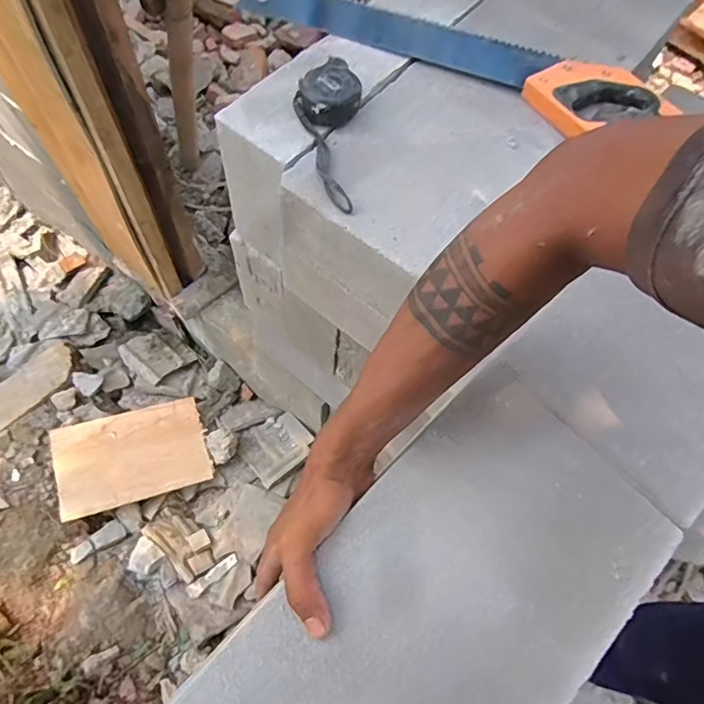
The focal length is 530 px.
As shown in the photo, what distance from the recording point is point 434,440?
1.363 feet

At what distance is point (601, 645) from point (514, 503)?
0.113 metres

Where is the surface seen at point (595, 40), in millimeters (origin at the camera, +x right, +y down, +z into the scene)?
(293, -375, 638)

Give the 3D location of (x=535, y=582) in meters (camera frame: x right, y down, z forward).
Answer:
(0.136, 0.171, 0.391)

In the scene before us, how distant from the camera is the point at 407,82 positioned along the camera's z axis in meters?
0.584

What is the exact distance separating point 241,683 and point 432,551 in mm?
158

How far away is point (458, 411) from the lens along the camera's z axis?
0.429m

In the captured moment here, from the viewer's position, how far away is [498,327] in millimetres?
320

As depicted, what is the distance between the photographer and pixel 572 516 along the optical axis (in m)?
0.408

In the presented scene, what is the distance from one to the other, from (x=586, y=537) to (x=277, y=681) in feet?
0.816

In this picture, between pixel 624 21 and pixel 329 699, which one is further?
pixel 624 21

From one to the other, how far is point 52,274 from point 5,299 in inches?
5.71

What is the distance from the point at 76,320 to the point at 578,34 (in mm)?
1416

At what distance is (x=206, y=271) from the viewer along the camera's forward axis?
1.329 meters

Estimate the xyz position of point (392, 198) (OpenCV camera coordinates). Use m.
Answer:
(0.039, -0.149, 0.513)

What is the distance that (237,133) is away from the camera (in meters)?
0.539

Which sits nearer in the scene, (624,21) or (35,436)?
(624,21)

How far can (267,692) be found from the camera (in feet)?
1.173

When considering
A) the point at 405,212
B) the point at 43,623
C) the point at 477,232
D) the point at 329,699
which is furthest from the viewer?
the point at 43,623

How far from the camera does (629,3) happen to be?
673 millimetres

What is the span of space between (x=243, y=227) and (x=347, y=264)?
213mm

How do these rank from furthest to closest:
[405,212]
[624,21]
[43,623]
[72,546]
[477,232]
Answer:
1. [72,546]
2. [43,623]
3. [624,21]
4. [405,212]
5. [477,232]

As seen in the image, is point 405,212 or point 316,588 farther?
point 405,212
